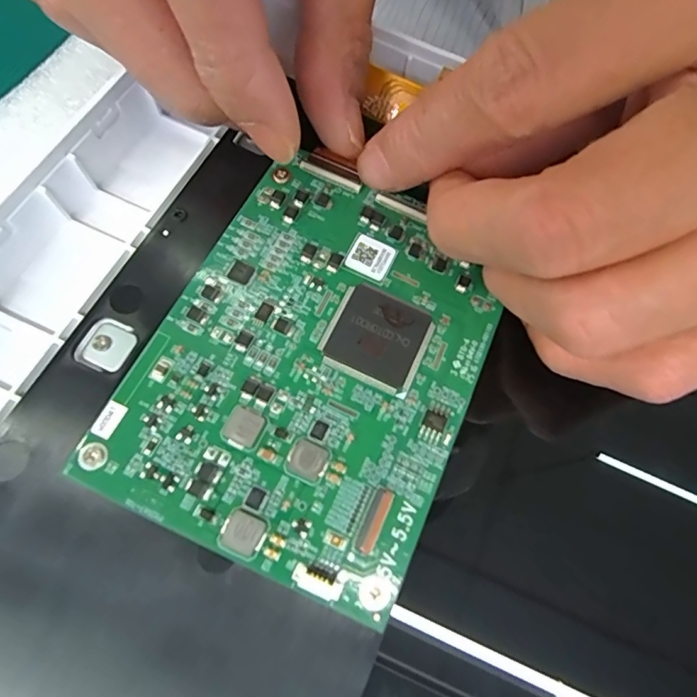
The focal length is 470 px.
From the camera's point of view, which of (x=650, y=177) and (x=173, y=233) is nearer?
(x=650, y=177)

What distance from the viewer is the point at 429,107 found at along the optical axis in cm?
9.6

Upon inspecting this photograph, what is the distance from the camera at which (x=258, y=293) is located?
0.112m

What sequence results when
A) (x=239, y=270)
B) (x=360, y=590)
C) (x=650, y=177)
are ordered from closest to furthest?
(x=650, y=177) < (x=360, y=590) < (x=239, y=270)

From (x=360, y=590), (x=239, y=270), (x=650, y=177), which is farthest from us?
(x=239, y=270)

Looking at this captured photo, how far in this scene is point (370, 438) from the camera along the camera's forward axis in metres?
0.103

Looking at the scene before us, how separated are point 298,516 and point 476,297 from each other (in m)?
0.065

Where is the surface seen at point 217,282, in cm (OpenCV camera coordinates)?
(-3.0, -1.6, 11.2)

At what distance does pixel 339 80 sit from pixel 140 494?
0.105 metres

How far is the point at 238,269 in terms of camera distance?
0.372 ft

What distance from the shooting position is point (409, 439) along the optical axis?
103 mm

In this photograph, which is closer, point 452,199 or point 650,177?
point 650,177

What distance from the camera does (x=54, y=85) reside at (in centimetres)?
14.5

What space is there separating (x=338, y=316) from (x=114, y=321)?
0.172 feet

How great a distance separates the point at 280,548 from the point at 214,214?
82 millimetres

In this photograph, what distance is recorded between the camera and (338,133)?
119 millimetres

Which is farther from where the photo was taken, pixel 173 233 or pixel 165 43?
pixel 173 233

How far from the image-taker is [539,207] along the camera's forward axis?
0.247 feet

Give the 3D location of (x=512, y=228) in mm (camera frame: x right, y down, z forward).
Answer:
(28, -21, 80)

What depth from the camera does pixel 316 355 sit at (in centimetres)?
10.8

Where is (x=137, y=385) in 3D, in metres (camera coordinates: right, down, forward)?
(-0.045, 0.008, 0.103)

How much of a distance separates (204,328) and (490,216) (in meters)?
0.066

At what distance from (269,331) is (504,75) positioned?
2.73 inches
